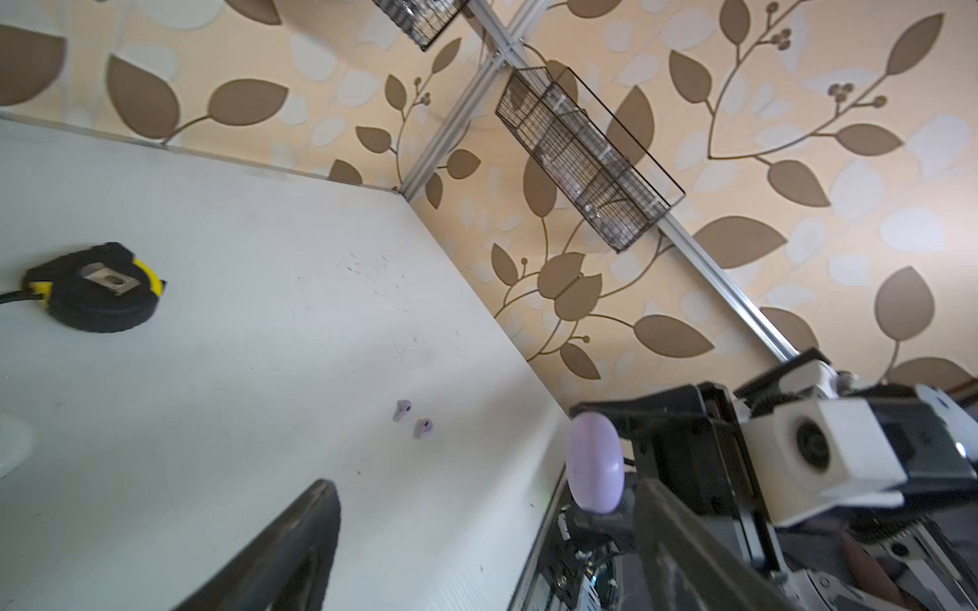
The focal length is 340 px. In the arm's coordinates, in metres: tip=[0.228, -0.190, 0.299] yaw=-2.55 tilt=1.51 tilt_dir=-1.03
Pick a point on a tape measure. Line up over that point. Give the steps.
Tape measure: pixel (97, 287)
Spot straight below the gripper: below the picture
Error right in the picture ≈ -0.222 m
Error up in the picture ≈ 0.201 m
Picture right, in the arm's axes = (cos(yaw), sin(yaw)) = (cos(-2.55), sin(-2.55)) = (-0.830, -0.558)
Picture up, in the arm's axes = (-sin(yaw), cos(yaw)) = (0.558, -0.830)
Move = error right * picture right + error up * picture up = -0.222 * (-0.830, -0.558) + 0.201 * (0.558, -0.830) = (0.296, -0.043) m
Goal = tip + move = (0.228, -0.190) + (0.296, -0.043) = (0.524, -0.233) m
Distance to move = sqrt(0.296^2 + (-0.043)^2) = 0.299 m
Lined up before moving (within 0.02 m)? 0.299 >= 0.02, so no
